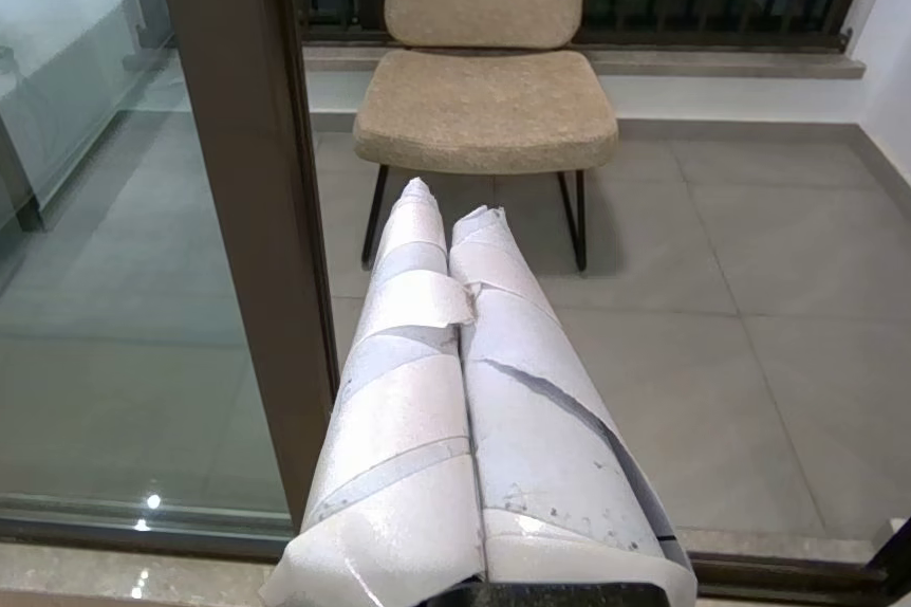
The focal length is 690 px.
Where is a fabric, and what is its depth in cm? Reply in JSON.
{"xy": [491, 115], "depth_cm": 174.9}
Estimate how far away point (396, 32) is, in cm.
202.5
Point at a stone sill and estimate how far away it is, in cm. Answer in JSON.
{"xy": [623, 62], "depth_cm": 223.1}
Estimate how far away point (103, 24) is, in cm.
60.4
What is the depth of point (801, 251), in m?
1.920
